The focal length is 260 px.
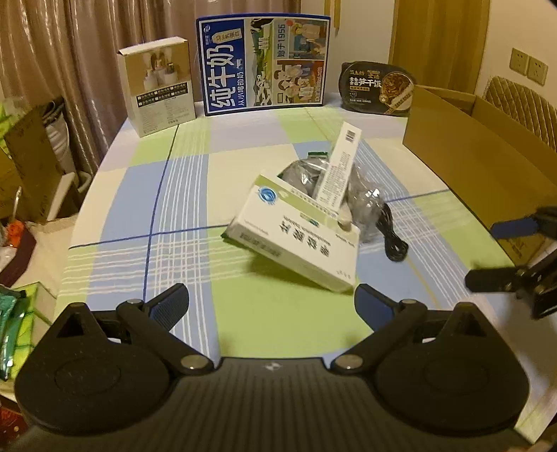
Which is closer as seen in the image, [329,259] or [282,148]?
[329,259]

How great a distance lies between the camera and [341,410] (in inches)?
1.79

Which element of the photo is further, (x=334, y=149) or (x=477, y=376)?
(x=334, y=149)

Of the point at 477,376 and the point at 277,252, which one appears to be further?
the point at 277,252

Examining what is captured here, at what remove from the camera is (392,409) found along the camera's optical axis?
0.044 meters

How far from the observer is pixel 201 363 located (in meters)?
0.060

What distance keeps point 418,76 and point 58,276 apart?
126.0 centimetres

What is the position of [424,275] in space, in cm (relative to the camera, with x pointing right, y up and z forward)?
(16.6, -5.7, 26.5)

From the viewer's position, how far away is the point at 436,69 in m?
0.683

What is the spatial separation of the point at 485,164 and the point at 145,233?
1.560 feet

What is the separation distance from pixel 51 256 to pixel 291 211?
0.787 m

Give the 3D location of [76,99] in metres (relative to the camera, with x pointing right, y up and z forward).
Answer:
(-1.060, 0.667, 0.976)

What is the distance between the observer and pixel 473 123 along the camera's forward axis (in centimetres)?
29.0

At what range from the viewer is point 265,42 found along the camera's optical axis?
448 millimetres

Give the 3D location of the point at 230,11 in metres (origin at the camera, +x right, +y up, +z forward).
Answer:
(-0.240, 1.094, 1.006)

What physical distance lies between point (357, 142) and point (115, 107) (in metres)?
1.408

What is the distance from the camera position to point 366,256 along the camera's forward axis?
11.29 inches

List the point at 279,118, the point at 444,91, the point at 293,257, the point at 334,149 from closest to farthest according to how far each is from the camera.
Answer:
the point at 293,257
the point at 334,149
the point at 444,91
the point at 279,118

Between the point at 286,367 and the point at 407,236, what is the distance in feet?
0.969

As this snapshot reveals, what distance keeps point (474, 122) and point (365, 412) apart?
410 millimetres

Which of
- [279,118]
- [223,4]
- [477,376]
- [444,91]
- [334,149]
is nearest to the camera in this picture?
[477,376]

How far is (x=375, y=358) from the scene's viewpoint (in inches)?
2.48

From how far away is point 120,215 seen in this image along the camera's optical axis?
0.321m
